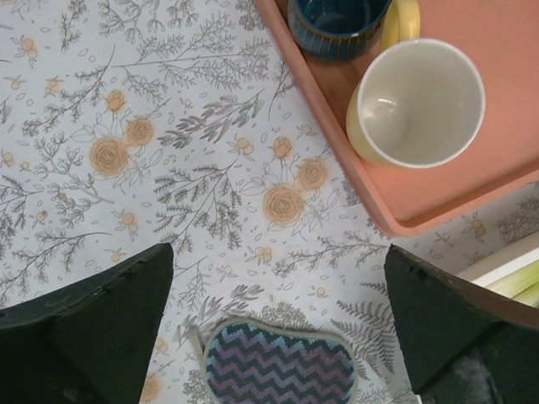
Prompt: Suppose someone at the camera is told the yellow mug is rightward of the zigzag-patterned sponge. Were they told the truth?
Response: yes

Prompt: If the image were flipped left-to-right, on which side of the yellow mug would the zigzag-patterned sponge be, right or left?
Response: right

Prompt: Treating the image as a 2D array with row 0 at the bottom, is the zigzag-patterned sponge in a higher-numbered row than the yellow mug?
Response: no

